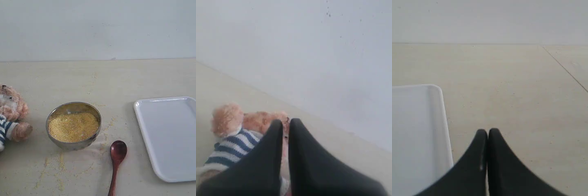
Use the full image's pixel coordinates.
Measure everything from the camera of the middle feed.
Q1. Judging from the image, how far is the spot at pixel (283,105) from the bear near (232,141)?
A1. Approx. 0.427 meters

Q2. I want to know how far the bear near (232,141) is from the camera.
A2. Approx. 0.283 meters

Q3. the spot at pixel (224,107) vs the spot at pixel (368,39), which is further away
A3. The spot at pixel (368,39)

